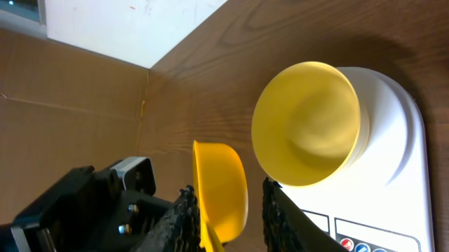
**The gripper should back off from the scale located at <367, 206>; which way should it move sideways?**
left

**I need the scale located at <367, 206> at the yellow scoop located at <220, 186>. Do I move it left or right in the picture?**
left

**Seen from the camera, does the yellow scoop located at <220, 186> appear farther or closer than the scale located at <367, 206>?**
closer

